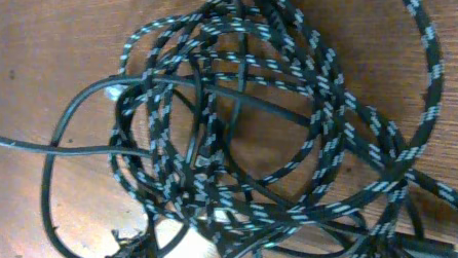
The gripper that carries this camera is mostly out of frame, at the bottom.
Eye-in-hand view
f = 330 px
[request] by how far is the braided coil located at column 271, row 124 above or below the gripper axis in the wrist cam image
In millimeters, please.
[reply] Roughly 6 millimeters up.
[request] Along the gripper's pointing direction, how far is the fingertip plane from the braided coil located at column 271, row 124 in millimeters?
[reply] Estimated 80 millimeters.
